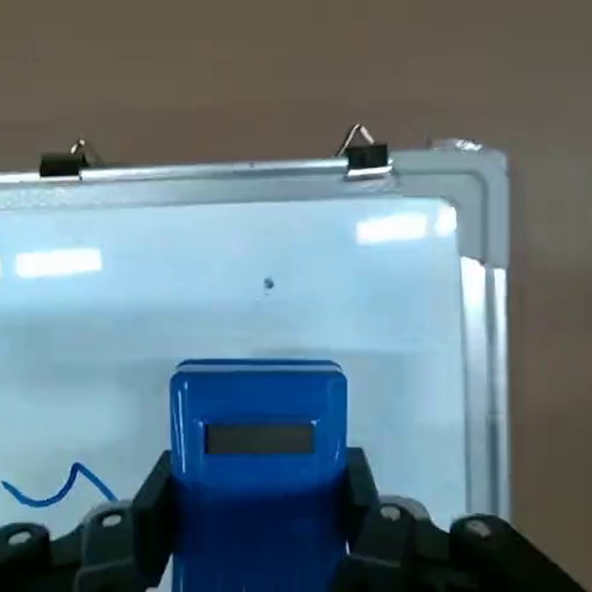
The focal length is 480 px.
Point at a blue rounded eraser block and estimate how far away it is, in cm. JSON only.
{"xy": [259, 431], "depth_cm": 13.2}
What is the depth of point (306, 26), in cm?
19.9
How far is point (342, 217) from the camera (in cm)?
18.8
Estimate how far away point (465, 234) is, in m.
0.187
